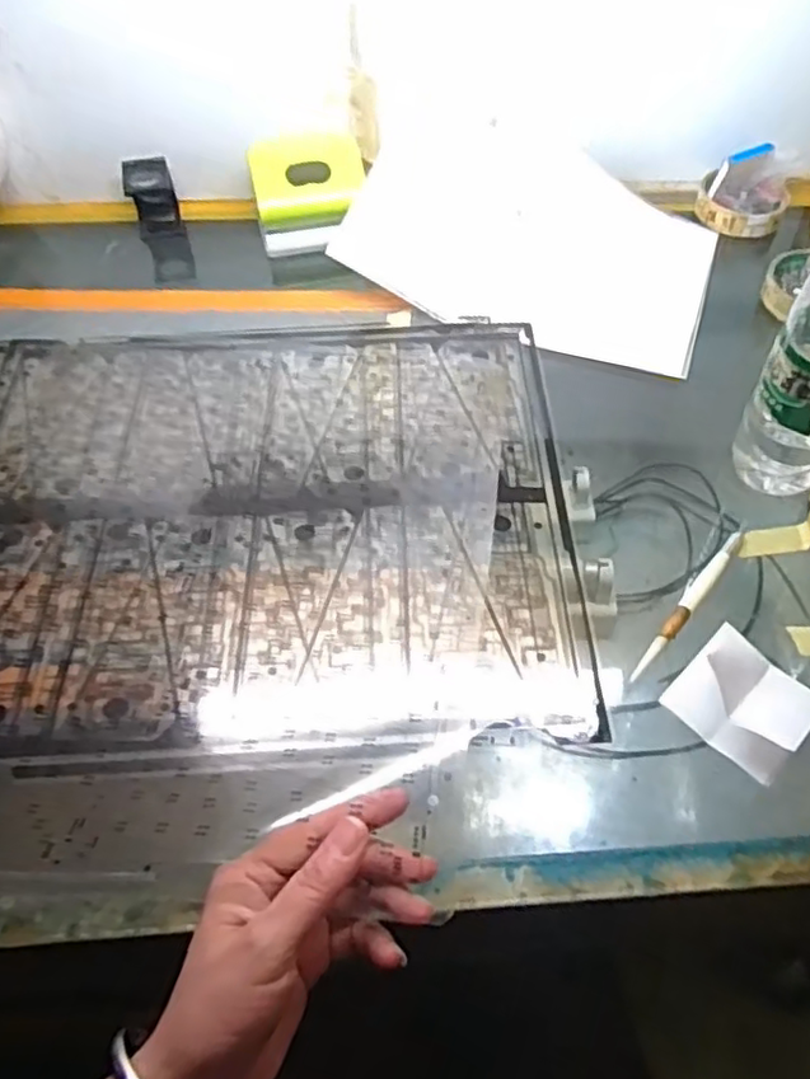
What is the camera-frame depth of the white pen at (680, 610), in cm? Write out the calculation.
Opposite edges: (741, 533), (628, 681)
Real span across the view: about 11.3 cm
Apparent span = sqrt((741 - 628)^2 + (681 - 533)^2) = 186 px
Focal length: about 770 px
Depth = focal length * real span / apparent span = 770 * 11.3 / 186 = 46.8 cm
